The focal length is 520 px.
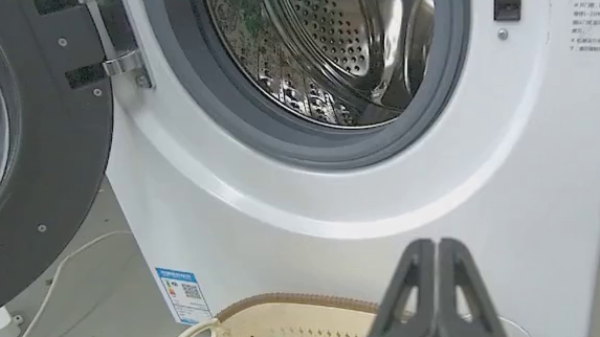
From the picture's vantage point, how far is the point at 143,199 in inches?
28.58

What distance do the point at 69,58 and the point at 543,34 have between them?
1.495 feet

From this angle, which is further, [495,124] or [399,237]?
[399,237]

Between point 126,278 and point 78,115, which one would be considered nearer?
point 78,115

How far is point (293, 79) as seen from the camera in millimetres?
814

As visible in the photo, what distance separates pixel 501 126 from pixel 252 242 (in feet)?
1.148

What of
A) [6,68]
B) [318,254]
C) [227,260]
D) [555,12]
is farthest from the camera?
[227,260]

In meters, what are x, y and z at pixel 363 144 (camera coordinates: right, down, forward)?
(0.066, -0.026, 0.545)

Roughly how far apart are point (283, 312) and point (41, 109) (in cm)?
33.6

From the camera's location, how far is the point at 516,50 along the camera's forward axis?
425mm

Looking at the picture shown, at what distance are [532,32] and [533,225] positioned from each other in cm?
18.3

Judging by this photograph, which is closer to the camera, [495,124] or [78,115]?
[495,124]

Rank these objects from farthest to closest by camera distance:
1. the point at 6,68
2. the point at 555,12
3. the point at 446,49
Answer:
the point at 6,68
the point at 446,49
the point at 555,12

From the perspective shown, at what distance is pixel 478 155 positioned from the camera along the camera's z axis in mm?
485

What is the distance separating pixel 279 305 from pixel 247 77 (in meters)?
0.285

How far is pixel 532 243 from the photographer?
0.481 m

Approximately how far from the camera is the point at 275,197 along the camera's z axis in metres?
0.638

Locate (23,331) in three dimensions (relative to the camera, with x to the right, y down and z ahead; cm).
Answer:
(-47.2, 28.5, 98.1)

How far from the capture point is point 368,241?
582mm

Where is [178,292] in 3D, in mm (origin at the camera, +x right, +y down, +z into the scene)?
(-176, 183, 800)

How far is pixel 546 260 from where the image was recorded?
48.3 centimetres

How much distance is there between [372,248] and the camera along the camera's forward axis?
583 millimetres

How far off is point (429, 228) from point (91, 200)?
0.372 metres
